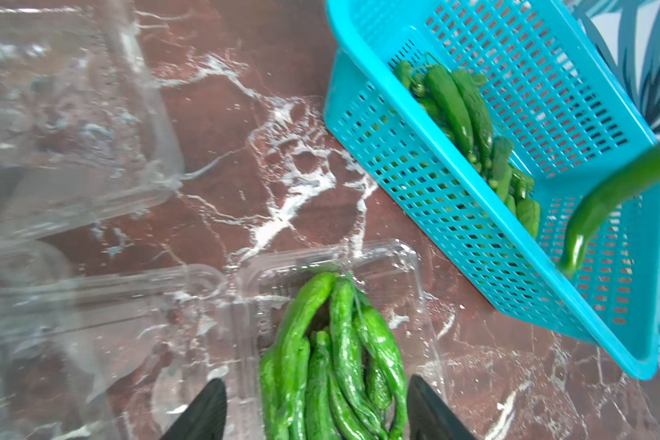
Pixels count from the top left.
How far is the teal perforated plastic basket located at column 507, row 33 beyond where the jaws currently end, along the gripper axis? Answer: Approximately 30.6 centimeters
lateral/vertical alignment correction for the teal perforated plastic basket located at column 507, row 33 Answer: 21.4 centimeters to the right and 13.3 centimeters up
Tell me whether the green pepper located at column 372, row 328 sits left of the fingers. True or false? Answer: False
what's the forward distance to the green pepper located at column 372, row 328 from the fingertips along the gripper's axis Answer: Approximately 8.6 centimeters
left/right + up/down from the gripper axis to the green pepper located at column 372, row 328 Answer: 4.1 centimeters to the right and 6.1 centimeters down
